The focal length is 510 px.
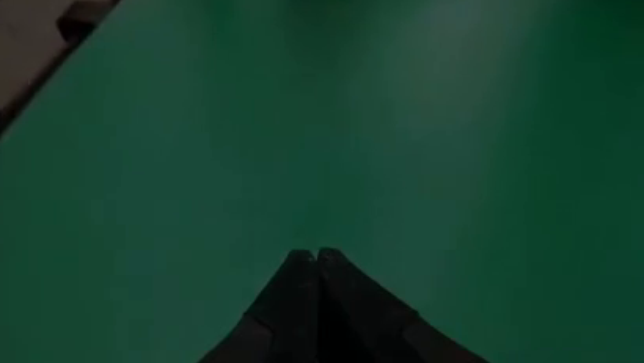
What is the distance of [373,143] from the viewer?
0.979 feet

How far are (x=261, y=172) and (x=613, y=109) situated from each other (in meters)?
0.204

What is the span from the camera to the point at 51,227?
0.268m

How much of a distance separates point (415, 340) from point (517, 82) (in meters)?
0.289

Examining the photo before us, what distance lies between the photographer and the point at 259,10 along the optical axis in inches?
14.63

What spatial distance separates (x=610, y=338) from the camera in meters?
0.234

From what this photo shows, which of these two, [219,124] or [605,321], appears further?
[219,124]

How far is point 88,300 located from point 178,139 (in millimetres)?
109

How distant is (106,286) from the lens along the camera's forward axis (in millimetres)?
248

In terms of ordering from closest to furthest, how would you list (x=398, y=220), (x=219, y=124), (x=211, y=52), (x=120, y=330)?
(x=120, y=330), (x=398, y=220), (x=219, y=124), (x=211, y=52)

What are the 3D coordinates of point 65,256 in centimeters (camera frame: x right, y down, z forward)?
(-13.8, 4.1, 25.7)

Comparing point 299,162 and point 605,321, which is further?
point 299,162

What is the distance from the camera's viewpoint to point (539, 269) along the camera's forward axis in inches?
9.97

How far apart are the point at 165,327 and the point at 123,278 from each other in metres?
0.037

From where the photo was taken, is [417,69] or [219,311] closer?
[219,311]

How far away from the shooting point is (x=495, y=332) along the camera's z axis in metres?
0.236

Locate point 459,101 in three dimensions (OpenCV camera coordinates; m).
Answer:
(0.081, -0.048, 0.316)

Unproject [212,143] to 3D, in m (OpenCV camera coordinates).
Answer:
(-0.066, -0.023, 0.300)

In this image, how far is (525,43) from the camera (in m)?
0.343

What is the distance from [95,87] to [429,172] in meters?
0.226

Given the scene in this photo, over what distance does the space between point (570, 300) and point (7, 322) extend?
271mm

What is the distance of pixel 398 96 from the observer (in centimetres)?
31.9

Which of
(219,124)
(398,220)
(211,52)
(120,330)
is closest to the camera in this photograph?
(120,330)
